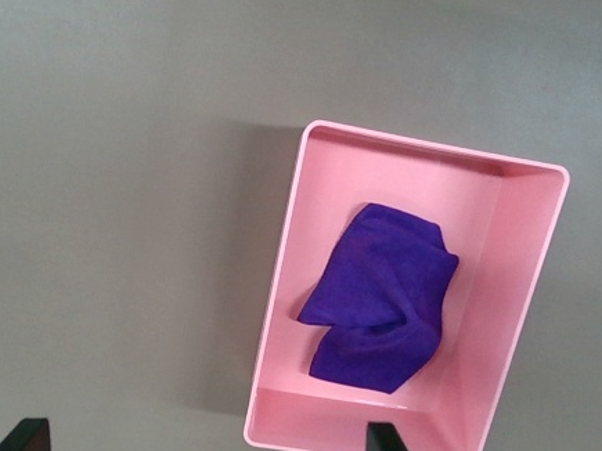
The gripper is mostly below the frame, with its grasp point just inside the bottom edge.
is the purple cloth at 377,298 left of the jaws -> no
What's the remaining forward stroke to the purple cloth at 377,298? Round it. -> about 40cm
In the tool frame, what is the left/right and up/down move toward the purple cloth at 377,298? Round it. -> 15cm to the right, 5cm down
